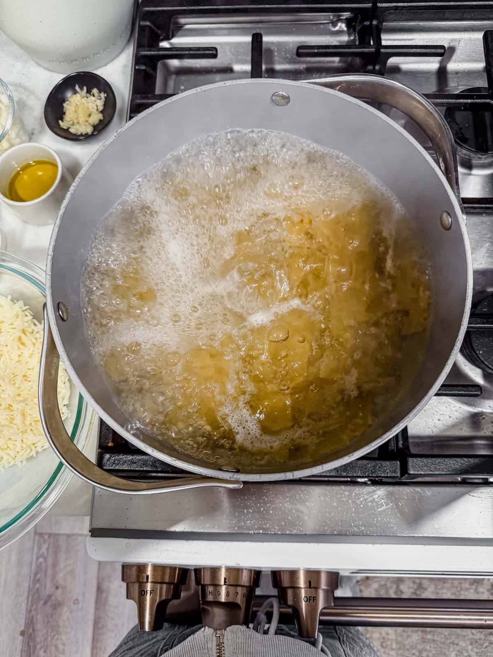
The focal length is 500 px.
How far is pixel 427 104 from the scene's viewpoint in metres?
0.48

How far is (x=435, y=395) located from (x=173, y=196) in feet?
1.16

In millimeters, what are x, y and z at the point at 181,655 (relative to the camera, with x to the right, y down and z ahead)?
(-67, 339, 519)

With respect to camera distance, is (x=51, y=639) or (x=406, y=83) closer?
(x=406, y=83)

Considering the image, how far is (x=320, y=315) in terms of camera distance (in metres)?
0.51

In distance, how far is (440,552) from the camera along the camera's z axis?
0.51 meters

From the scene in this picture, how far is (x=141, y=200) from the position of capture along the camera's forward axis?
54cm

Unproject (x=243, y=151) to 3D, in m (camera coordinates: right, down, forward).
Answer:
(0.00, -0.19, 0.54)

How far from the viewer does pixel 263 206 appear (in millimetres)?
541

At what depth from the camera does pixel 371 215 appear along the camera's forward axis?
0.54 meters

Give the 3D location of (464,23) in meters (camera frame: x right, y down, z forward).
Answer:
(0.28, -0.39, 0.64)

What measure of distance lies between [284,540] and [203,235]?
33cm

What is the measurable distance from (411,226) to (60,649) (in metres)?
0.97

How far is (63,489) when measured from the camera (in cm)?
57

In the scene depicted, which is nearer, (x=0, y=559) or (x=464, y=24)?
(x=464, y=24)

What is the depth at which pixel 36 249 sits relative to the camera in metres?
0.64

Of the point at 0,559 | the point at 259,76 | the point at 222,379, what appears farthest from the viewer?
the point at 0,559

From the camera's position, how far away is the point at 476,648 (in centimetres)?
94

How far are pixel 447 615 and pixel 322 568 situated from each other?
26 cm

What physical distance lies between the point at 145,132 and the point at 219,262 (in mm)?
147

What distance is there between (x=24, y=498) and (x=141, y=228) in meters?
0.33

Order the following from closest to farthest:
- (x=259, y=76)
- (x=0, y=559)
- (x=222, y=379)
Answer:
(x=222, y=379) → (x=259, y=76) → (x=0, y=559)
